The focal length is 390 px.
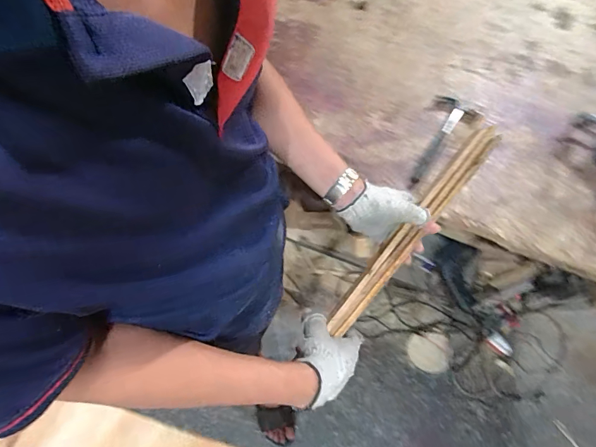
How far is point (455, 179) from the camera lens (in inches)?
23.24

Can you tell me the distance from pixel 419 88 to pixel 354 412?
99.3 centimetres

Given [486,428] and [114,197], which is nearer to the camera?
[114,197]

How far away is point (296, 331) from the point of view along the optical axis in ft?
4.438

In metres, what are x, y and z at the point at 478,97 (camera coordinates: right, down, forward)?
(0.393, -0.273, 0.861)

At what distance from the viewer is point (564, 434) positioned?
1.220 meters

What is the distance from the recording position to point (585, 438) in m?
1.220

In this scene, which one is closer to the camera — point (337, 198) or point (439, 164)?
point (337, 198)

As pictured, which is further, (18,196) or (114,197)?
(114,197)

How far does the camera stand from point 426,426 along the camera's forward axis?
1.244 metres

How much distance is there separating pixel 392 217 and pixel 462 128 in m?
0.400

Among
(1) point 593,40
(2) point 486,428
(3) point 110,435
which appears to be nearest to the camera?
(3) point 110,435

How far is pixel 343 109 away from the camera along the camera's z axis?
835 millimetres

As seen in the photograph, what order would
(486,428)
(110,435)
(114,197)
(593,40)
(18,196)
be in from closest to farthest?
(18,196)
(114,197)
(110,435)
(593,40)
(486,428)

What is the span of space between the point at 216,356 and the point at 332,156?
0.295m

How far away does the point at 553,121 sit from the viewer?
2.777 feet

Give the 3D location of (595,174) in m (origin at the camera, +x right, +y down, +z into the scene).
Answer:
(0.589, -0.097, 0.782)

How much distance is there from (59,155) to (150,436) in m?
0.367

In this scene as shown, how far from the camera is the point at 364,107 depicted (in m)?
0.841

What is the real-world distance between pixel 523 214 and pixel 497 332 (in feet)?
2.513

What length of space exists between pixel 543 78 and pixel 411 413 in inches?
40.73

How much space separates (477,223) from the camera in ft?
2.373

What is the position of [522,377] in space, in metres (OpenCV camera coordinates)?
(0.757, 0.522, 1.301)
